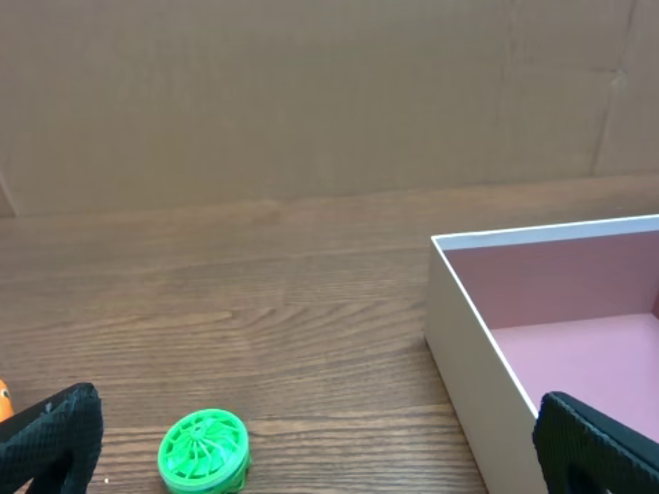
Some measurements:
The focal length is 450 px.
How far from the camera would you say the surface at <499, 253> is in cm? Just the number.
31.8

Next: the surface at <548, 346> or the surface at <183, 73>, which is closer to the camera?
surface at <548, 346>

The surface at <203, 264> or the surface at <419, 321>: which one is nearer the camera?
surface at <419, 321>

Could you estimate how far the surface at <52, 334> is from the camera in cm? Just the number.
37.8

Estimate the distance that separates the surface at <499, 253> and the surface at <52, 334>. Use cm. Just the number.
37.1

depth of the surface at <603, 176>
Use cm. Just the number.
61.2

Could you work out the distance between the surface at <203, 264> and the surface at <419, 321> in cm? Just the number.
23.2

